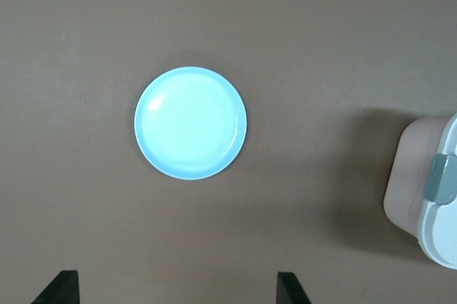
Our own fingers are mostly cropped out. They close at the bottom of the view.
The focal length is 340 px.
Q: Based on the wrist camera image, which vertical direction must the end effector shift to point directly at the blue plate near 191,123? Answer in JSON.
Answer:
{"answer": "up"}
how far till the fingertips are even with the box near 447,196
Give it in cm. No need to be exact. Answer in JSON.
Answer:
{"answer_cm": 28}
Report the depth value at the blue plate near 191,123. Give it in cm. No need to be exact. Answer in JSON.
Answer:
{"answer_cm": 57}
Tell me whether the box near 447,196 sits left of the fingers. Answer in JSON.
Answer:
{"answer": false}
